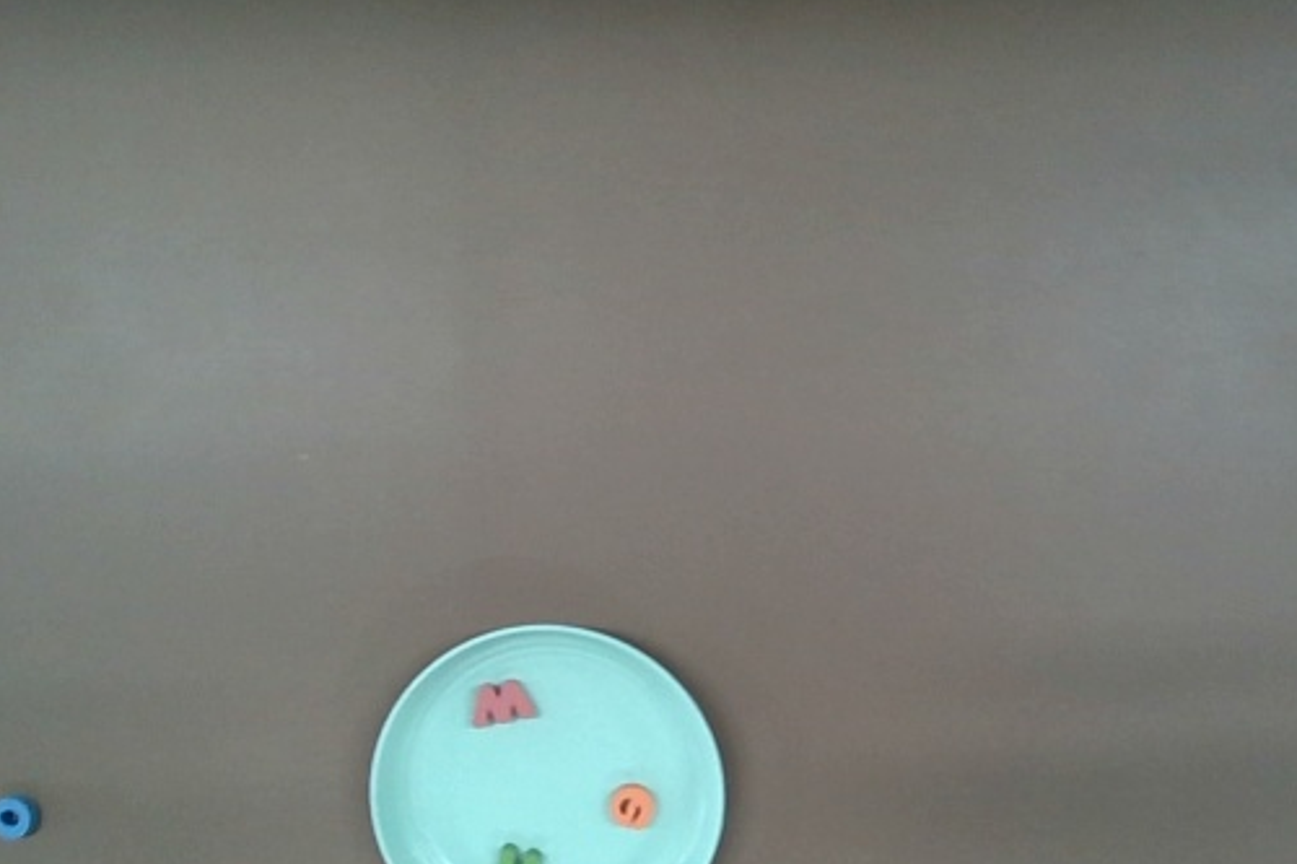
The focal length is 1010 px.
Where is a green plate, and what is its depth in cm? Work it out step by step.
Pixel: (455, 828)
Edge pixels: (369, 795), (725, 795)
Size in the image = 725 - 369 = 356 px
Real size ≈ 20.0 cm
Depth = focal length * real size / size in the image = 1010 * 20.0 / 356 = 56.7 cm
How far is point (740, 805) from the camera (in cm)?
58.4
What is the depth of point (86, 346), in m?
0.563
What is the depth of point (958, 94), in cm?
53.9
